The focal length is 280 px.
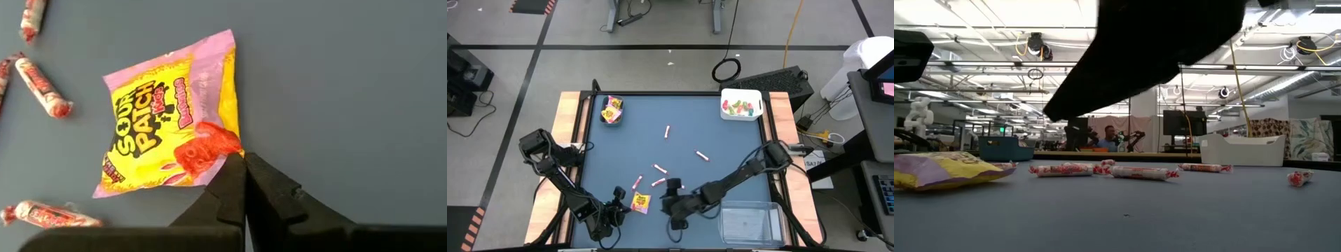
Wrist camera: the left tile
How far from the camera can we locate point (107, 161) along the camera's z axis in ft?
0.435

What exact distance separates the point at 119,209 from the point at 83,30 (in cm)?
12.8

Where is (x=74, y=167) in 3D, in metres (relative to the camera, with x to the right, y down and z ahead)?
(-0.089, 0.025, 0.167)

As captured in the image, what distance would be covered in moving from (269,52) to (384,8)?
0.051 meters

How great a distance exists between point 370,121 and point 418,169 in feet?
0.076

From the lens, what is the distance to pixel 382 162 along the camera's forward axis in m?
0.108

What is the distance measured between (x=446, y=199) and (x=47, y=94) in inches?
8.37

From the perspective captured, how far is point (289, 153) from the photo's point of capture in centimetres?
12.2

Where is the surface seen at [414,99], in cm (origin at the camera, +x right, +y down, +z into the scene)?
(7.2, -1.0, 10.8)

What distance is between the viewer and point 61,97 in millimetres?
186

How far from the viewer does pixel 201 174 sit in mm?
117

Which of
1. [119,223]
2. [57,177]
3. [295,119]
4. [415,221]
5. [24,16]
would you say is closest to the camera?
[415,221]

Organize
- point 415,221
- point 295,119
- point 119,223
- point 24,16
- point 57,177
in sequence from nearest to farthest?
point 415,221 → point 295,119 → point 119,223 → point 57,177 → point 24,16

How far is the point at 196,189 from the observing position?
0.134 metres

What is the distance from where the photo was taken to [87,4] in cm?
19.9

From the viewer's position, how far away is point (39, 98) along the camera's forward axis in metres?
0.184

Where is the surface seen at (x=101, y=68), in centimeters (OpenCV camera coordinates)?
(-7.8, -3.7, 17.9)

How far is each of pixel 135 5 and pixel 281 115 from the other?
0.400 feet

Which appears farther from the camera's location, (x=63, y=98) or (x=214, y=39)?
(x=63, y=98)

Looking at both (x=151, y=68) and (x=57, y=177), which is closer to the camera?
(x=151, y=68)

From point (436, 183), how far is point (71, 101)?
7.69 inches

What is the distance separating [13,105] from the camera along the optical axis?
0.676 ft

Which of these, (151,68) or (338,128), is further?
(151,68)
